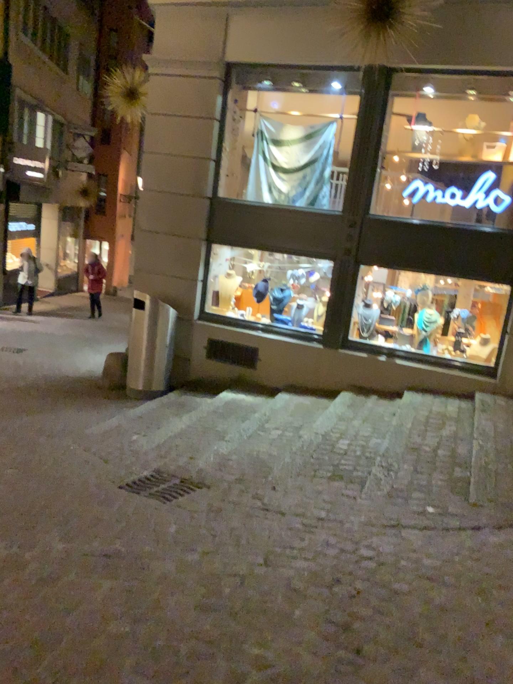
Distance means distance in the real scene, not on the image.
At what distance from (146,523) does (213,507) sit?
426 mm

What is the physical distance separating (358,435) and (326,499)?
3.82 ft

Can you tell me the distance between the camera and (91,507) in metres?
3.21

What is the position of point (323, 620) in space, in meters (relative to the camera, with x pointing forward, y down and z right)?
(2.20, 1.10, 0.26)

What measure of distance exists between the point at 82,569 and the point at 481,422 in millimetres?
3442

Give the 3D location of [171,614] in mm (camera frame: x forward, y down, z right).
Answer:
(2180, 1074, -324)

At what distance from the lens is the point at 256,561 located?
8.70 feet

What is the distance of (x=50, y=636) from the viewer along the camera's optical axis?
2.02 m

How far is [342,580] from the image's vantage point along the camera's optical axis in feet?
8.24

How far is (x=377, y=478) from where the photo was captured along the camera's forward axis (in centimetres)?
373

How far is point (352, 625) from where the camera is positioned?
7.12ft

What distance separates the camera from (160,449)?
170 inches

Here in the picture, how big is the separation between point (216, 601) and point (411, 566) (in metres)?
0.95

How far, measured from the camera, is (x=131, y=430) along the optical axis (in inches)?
188

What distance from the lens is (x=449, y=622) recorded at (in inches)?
86.7

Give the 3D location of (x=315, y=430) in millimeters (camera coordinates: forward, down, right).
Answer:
(4684, 788, 492)

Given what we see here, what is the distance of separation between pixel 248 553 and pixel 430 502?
4.08ft
